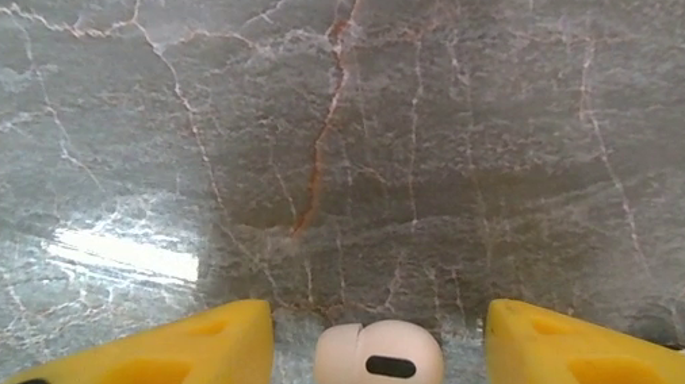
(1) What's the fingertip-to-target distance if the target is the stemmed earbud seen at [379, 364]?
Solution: around 0.9 centimetres
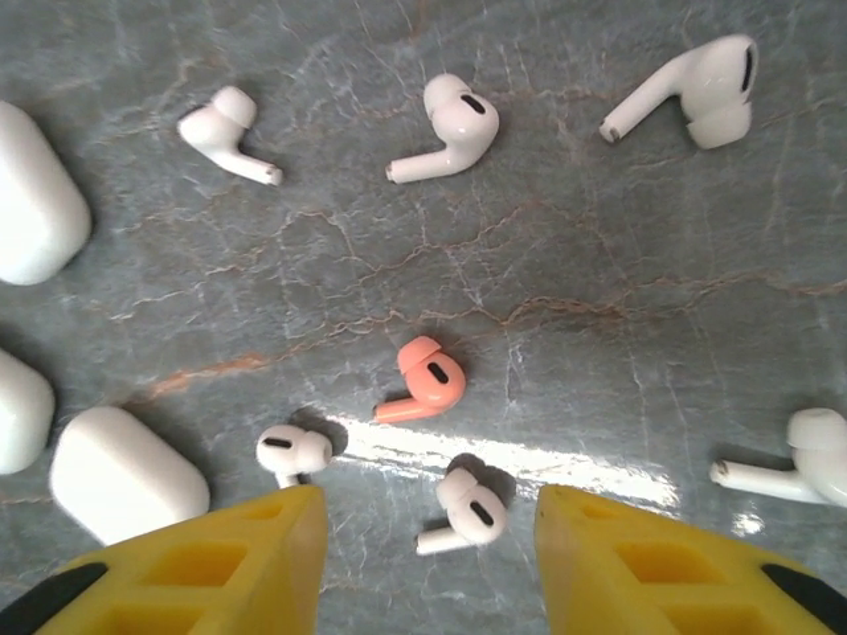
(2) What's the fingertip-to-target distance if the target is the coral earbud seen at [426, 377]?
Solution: around 4.9 centimetres
